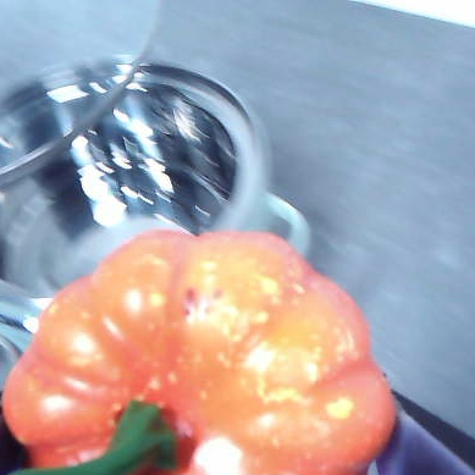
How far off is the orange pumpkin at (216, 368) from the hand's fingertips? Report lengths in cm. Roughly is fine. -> 5 centimetres.
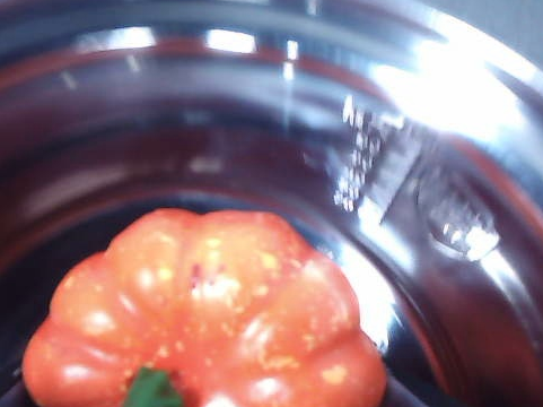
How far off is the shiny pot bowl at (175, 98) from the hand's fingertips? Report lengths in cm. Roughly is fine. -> 8 centimetres.
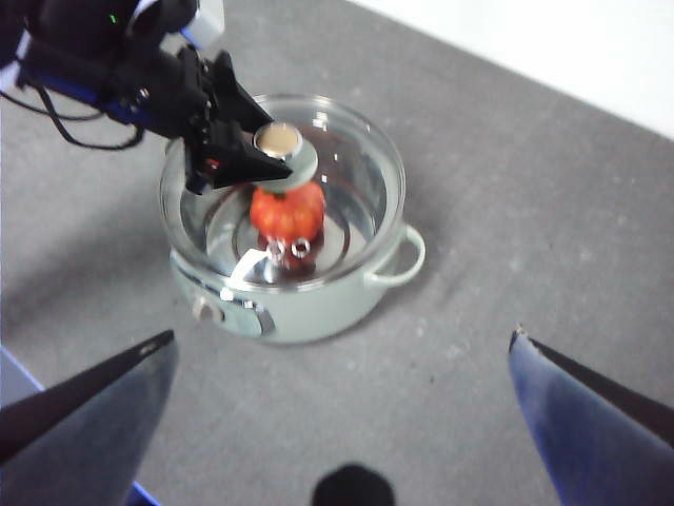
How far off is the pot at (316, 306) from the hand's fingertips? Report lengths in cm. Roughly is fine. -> 30 centimetres.
